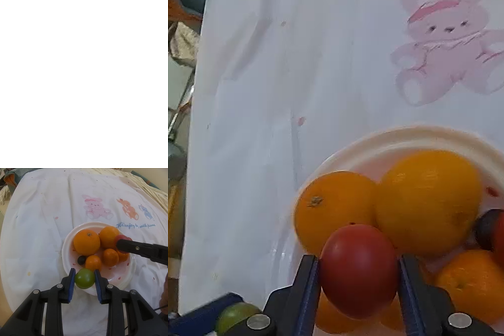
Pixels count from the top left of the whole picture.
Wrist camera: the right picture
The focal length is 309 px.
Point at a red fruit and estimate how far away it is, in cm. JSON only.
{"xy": [359, 271], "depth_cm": 10.5}
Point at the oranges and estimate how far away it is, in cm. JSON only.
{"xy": [427, 200], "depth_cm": 15.1}
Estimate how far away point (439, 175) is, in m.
0.153
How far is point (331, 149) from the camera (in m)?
0.256
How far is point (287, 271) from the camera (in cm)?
22.6
